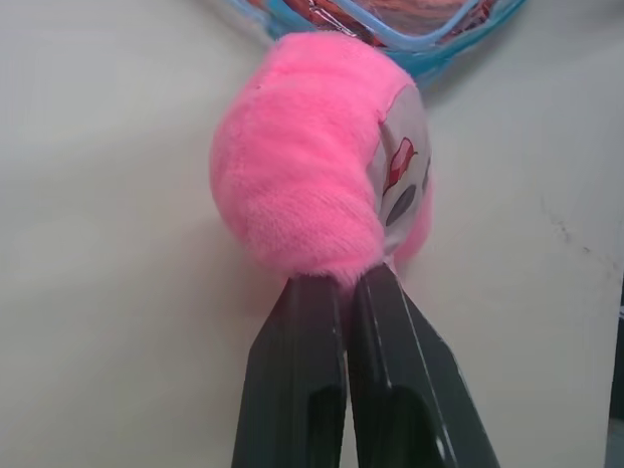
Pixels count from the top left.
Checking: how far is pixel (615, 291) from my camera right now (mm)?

About 180 mm

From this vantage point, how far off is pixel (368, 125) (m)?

About 0.093 m

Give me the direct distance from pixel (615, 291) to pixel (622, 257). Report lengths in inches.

About 0.8 in

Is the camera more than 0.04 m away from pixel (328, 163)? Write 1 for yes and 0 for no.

1

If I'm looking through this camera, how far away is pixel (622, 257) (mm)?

About 188 mm

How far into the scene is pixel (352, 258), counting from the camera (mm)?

About 77 mm

